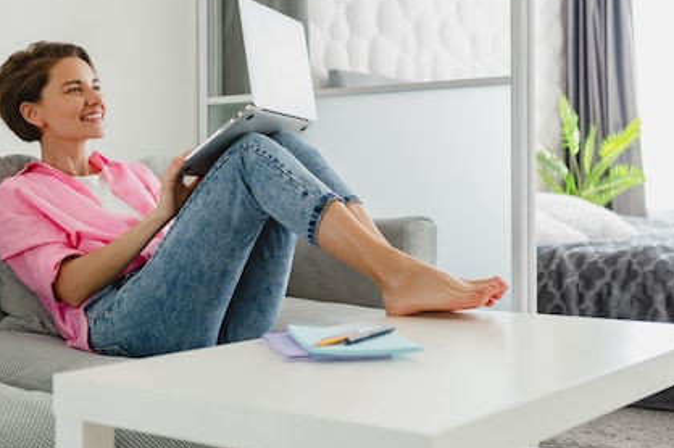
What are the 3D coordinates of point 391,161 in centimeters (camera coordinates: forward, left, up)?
(320, -17, 19)

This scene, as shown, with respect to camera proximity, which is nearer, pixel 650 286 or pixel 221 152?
pixel 221 152

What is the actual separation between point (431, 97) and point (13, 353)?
1588mm

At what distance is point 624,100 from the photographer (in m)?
5.63

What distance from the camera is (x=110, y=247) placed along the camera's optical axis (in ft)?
6.60

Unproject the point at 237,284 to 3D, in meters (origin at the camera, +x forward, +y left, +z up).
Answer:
(2.12, 0.20, -0.12)

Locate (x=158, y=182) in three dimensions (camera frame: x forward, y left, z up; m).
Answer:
(2.57, 0.44, 0.10)

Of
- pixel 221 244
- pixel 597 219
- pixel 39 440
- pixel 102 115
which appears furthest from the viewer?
pixel 597 219

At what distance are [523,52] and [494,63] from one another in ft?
0.33

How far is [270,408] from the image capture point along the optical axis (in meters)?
1.01

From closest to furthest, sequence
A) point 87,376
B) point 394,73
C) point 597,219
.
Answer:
point 87,376, point 394,73, point 597,219

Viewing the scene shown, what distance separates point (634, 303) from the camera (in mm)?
3337

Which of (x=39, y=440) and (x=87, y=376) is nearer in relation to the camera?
(x=87, y=376)

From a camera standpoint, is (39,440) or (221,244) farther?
(221,244)

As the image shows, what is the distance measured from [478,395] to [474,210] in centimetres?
198

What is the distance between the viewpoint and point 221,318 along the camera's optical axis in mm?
2028

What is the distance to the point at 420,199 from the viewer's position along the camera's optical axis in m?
3.14

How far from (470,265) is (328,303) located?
23.2 inches

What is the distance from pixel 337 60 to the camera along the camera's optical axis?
3.30 m

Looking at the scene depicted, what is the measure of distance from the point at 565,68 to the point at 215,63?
2.83m

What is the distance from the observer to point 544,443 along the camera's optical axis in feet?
10.1

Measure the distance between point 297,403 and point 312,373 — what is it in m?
0.18

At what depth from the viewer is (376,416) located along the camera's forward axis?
97cm
